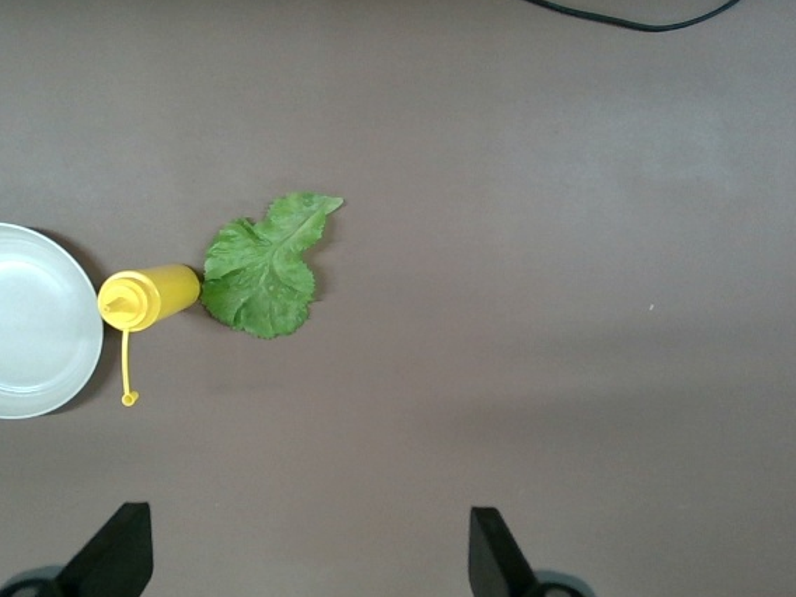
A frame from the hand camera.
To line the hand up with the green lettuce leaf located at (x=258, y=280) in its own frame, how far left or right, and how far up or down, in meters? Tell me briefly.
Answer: Move 0.077 m to the left and 0.056 m up.
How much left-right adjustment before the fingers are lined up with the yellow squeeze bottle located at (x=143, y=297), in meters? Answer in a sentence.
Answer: I need to move sideways to line up with the yellow squeeze bottle located at (x=143, y=297), and the move is 0.144 m to the left.
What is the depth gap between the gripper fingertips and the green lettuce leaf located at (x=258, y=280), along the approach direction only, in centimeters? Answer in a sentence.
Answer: Counting only the direction the gripper points, the green lettuce leaf located at (x=258, y=280) is ahead of the jaw tips by 38.5 cm.
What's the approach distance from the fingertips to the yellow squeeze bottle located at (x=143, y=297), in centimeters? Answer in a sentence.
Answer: The fingertips would draw even with the yellow squeeze bottle located at (x=143, y=297) after a forward move of 25.4 cm.
